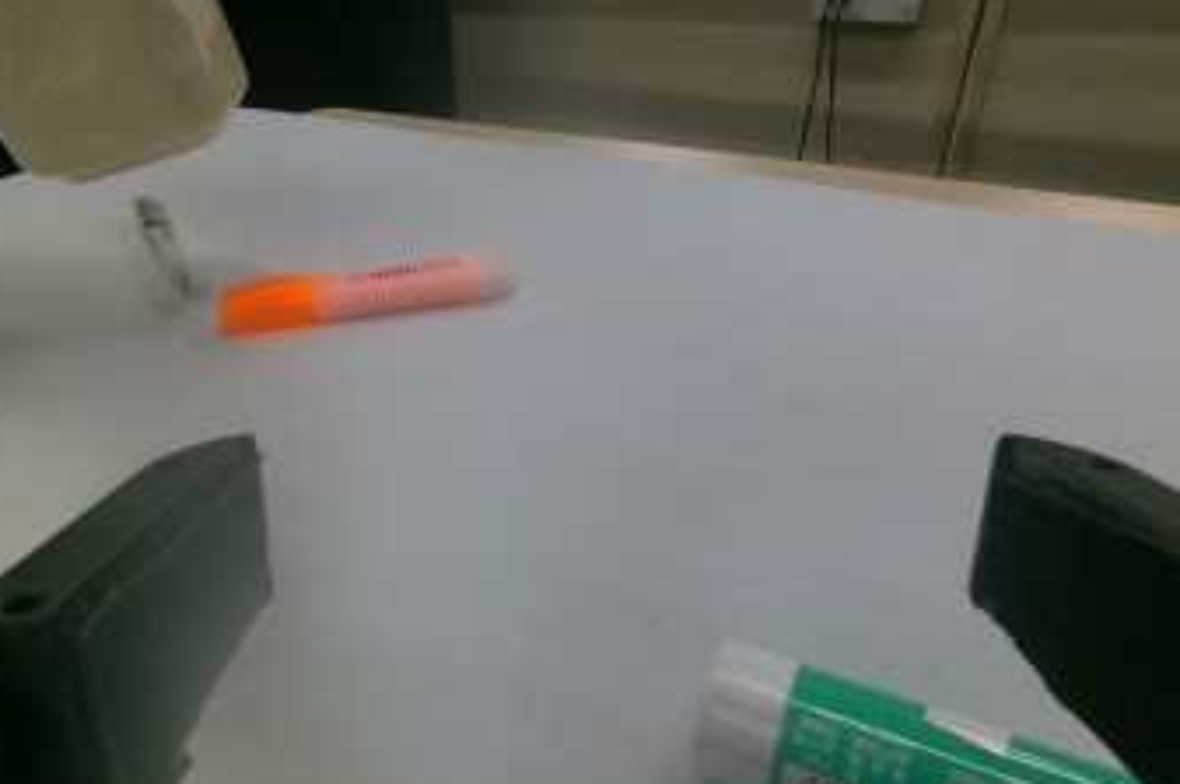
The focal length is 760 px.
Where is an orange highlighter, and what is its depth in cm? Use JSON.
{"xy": [288, 299], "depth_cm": 30.7}
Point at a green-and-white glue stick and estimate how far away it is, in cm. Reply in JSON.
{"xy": [880, 768], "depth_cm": 12.3}
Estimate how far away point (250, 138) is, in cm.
56.2
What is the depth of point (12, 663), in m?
0.06
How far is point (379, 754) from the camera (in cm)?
15.5
